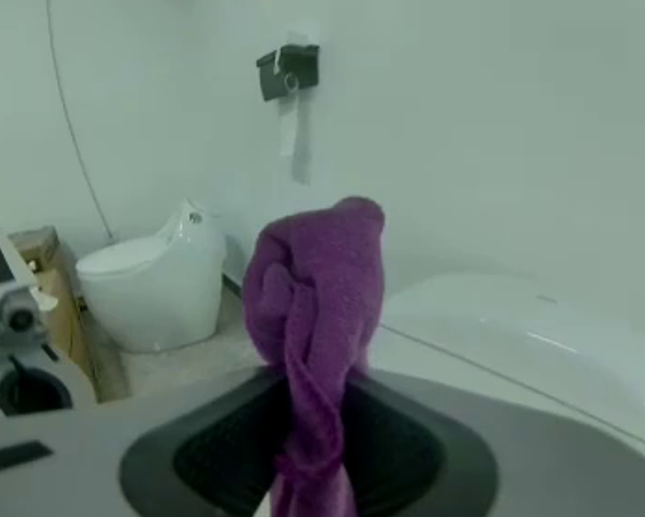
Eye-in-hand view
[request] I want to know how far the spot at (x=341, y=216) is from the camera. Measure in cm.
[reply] From where the picture was taken, the spot at (x=341, y=216) is about 10.8 centimeters away.
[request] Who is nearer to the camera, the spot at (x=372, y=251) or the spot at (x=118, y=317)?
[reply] The spot at (x=372, y=251) and the spot at (x=118, y=317) differ in depth, and the closer of them is the spot at (x=372, y=251).
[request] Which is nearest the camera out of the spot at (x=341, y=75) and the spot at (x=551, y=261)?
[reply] Of the spot at (x=341, y=75) and the spot at (x=551, y=261), the camera is closer to the spot at (x=551, y=261).
